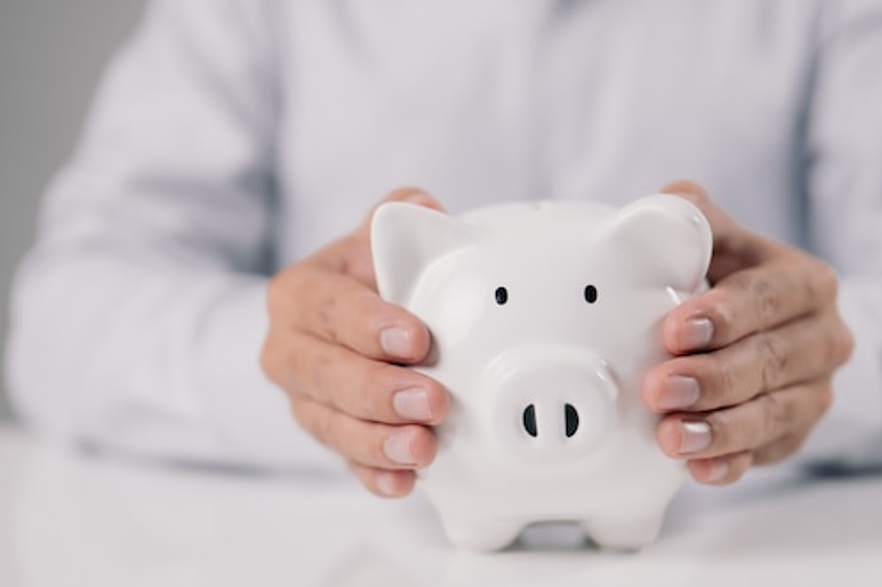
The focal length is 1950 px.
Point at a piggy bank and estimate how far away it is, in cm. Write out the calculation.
Location: (545, 356)
Endpoints: (531, 205), (560, 519)
Size in pixels = sqrt((560 - 531)^2 + (519 - 205)^2) = 315 px
Actual size: about 10.3 cm
Depth = focal length * actual size / size in pixels = 1950 * 10.3 / 315 = 63.8 cm
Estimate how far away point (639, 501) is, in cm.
66.9
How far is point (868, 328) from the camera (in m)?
0.83
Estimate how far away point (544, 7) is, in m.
0.93
